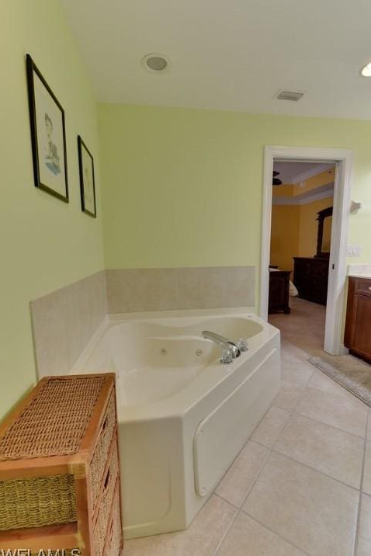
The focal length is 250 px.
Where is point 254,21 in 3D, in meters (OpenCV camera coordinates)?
(0.39, -1.43, 1.35)

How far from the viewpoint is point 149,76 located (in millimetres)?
1764

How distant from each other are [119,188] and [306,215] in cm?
521

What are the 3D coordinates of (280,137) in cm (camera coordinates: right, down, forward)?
(90, -134, 233)

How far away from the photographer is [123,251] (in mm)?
2257

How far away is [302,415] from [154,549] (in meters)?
1.21

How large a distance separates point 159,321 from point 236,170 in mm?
1578

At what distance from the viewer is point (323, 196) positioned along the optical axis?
541 centimetres

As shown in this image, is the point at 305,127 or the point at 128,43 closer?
the point at 128,43

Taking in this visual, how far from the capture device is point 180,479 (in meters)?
1.02

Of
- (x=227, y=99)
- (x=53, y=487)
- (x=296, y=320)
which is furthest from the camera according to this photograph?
(x=296, y=320)

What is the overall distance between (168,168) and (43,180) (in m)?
1.42

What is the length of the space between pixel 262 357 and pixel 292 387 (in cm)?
62

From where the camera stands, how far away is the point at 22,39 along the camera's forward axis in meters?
0.86

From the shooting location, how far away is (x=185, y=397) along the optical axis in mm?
1094

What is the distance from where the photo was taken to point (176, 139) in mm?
2187

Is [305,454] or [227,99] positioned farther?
[227,99]

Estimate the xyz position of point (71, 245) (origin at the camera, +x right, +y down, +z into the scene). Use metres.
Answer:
(-0.64, -0.18, 1.37)

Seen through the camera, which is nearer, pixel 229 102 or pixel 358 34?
pixel 358 34

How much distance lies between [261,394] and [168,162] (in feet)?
6.62

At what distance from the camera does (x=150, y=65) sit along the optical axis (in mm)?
1669

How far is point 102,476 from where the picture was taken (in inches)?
28.0

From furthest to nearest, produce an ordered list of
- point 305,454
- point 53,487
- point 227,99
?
point 227,99
point 305,454
point 53,487
